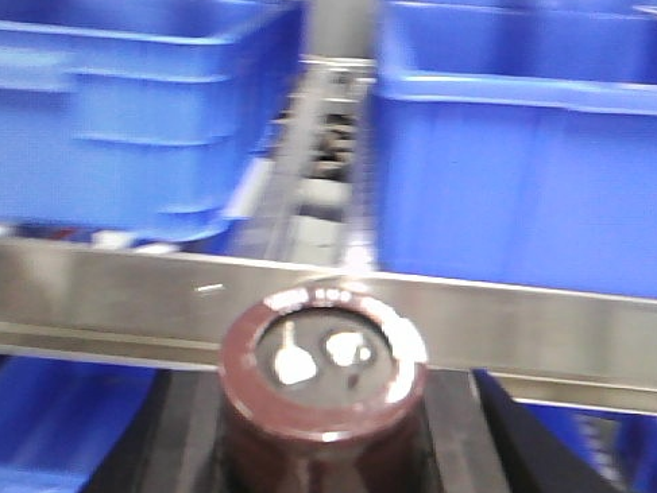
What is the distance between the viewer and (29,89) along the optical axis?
1.532 feet

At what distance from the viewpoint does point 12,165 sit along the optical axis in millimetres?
504

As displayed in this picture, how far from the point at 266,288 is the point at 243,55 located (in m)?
0.238

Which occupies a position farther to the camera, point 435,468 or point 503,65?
point 503,65

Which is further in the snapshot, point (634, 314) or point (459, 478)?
point (634, 314)

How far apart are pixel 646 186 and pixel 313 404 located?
0.418 metres

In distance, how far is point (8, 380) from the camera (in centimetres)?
85.2

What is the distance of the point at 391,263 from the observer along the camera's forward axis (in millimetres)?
503

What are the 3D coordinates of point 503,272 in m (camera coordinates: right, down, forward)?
(0.128, 0.019, 0.497)

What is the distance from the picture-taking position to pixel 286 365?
0.096m

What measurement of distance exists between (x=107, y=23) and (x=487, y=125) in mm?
620

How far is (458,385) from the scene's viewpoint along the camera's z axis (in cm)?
10.4

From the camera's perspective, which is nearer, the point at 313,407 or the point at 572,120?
the point at 313,407

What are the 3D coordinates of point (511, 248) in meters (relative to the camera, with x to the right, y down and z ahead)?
(0.131, 0.001, 0.486)

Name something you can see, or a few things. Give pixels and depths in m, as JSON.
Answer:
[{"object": "stubby dark maroon cylindrical capacitor", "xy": [323, 395], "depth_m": 0.094}]

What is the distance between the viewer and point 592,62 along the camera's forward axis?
81.7 centimetres

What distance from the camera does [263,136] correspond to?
0.835m

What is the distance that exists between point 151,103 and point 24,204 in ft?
0.441
